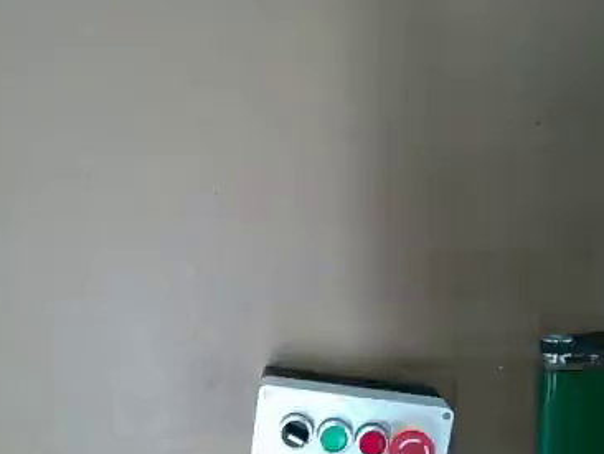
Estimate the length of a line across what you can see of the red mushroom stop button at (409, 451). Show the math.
Physical size: about 3.8 cm
Endpoints: (390, 451), (434, 451)
Size in the image = 434 - 390 = 44 px
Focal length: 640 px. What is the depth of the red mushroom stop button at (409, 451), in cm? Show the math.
Distance from the camera = focal length * physical size / size in the image = 640 * 3.8 / 44 = 55.3 cm
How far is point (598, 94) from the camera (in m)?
0.58
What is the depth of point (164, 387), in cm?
61.8
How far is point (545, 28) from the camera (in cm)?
56.9
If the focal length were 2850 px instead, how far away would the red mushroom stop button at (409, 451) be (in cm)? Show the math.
Distance from the camera = focal length * physical size / size in the image = 2850 * 3.8 / 44 = 246.1 cm
